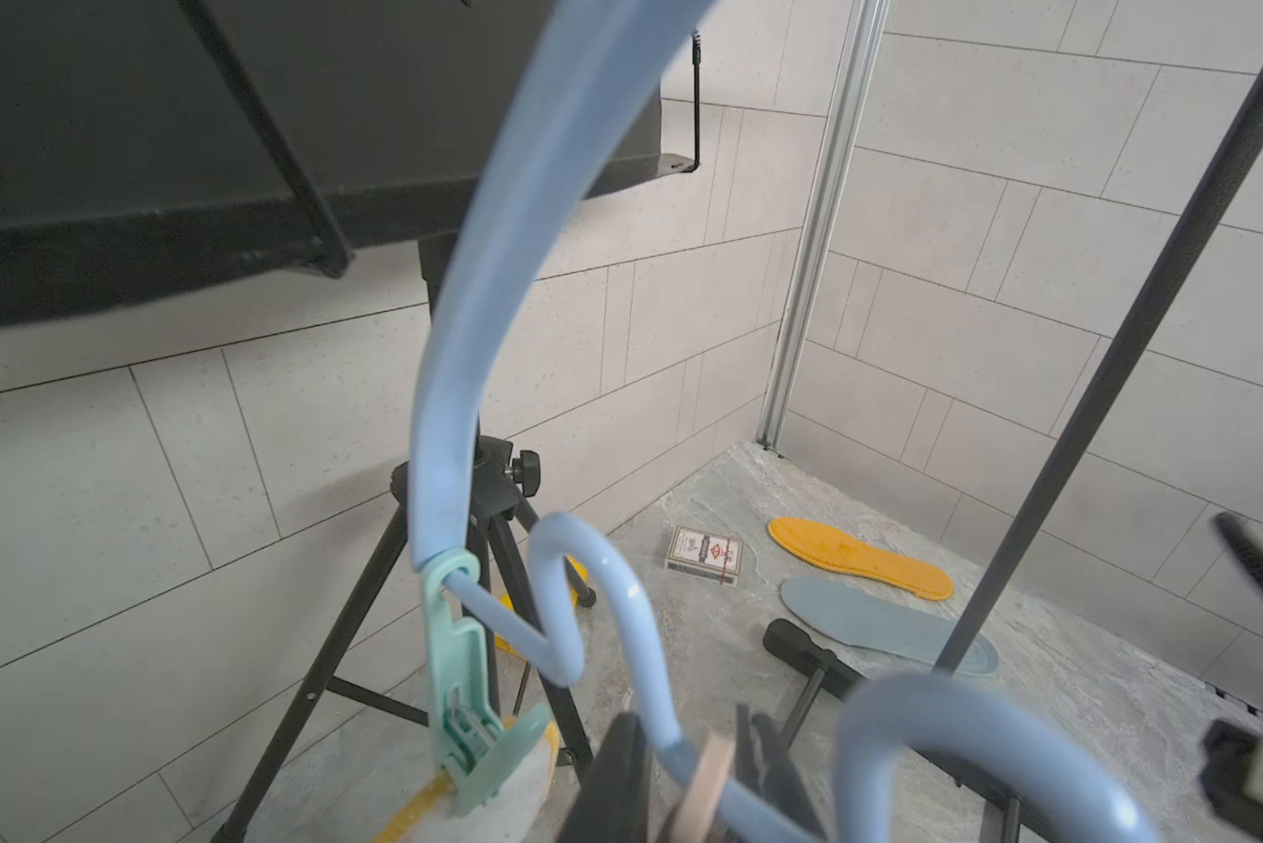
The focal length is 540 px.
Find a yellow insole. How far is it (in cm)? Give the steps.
Location: (810, 540)
Edges: (768, 528), (953, 589)
Apparent span = √((953 − 768)² + (589 − 528)²) = 195 px
Physical span ≈ 24.5 cm
Depth = focal length × physical span / apparent span = 540 × 24.5 / 195 = 67.8 cm
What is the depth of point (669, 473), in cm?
77.4
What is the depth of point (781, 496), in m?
0.814
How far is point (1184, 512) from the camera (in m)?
0.667
